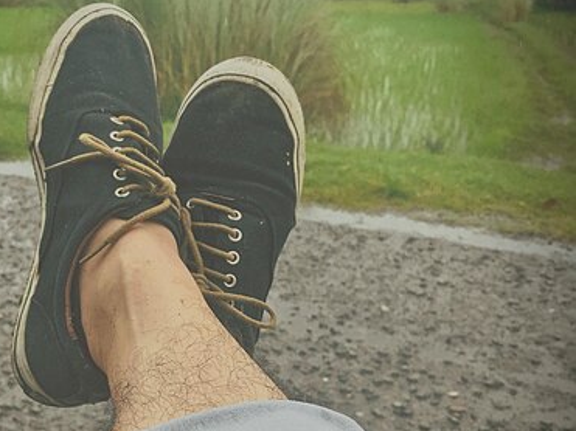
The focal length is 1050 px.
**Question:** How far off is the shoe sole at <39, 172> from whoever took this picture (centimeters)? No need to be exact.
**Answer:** Maybe 71 centimetres.

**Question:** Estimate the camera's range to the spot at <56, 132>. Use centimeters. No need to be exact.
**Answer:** Depth: 70 centimetres.

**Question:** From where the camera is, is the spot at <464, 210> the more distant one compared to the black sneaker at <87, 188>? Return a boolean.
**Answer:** True

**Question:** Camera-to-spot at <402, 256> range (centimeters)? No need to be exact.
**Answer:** Roughly 81 centimetres.

